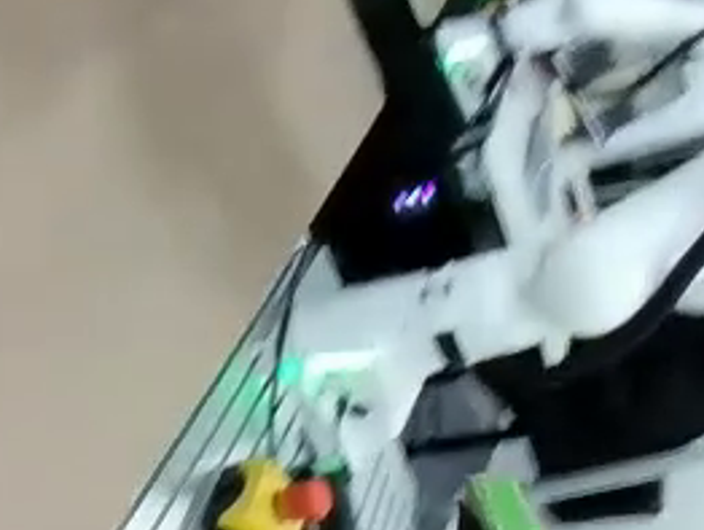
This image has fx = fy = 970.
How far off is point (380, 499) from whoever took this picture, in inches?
~48.0 inches.

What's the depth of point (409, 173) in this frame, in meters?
~2.359 meters.

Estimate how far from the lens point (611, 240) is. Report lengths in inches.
~37.4 inches.

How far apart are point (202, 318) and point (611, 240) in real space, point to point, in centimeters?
~46.4 centimeters.

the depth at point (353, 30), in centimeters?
~114.3 centimeters.

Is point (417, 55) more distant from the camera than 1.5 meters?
Yes.

